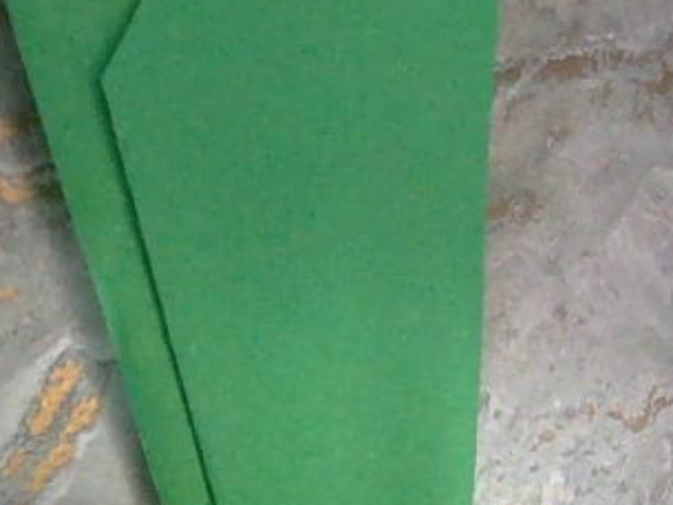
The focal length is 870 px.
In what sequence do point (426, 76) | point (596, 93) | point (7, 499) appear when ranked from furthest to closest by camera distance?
point (596, 93)
point (426, 76)
point (7, 499)

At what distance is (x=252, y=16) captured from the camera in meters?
0.08

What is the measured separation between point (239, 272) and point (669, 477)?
85 millimetres

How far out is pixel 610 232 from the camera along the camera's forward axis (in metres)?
0.12

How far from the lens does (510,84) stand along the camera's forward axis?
107mm

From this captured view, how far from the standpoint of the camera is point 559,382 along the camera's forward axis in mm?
112

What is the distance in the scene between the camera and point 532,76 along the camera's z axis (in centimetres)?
10.9

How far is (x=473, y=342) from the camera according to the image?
0.10 m

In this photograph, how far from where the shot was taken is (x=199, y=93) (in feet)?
0.25

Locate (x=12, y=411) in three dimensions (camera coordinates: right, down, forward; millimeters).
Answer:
(-26, 13, 70)

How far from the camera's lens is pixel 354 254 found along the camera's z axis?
87 mm

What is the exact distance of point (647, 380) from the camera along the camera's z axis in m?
0.12

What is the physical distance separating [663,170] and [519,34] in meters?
0.04

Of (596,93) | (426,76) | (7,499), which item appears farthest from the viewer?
(596,93)

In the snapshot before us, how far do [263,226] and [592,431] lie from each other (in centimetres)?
6.2

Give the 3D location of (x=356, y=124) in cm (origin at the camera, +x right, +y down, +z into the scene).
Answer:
(0.2, -1.2, 8.7)

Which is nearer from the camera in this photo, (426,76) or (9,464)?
(9,464)

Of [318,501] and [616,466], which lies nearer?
[318,501]

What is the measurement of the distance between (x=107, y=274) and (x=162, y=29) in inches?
0.82

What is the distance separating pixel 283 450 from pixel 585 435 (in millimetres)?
53

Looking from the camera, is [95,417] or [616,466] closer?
[95,417]

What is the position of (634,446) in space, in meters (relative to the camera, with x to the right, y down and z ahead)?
(0.044, 0.028, 0.123)

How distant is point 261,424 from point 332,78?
1.32 inches
